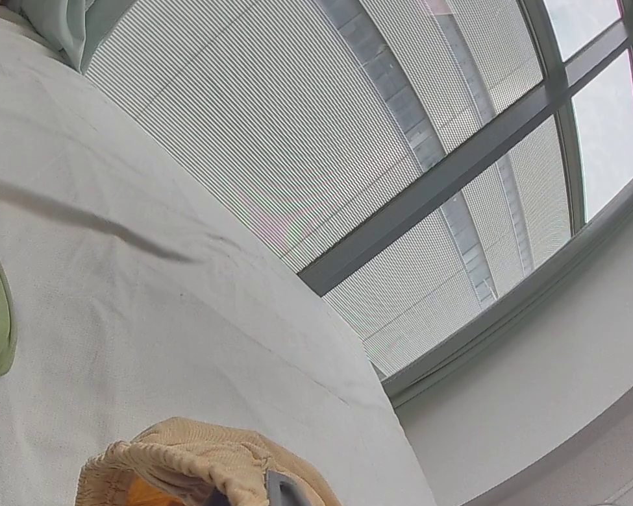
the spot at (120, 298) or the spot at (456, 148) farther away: spot at (456, 148)
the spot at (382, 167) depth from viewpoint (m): 1.48
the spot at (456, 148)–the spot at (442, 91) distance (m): 0.29
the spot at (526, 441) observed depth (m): 1.59
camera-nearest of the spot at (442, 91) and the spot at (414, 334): spot at (442, 91)
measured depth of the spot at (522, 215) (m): 1.81
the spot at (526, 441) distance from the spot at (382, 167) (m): 1.66
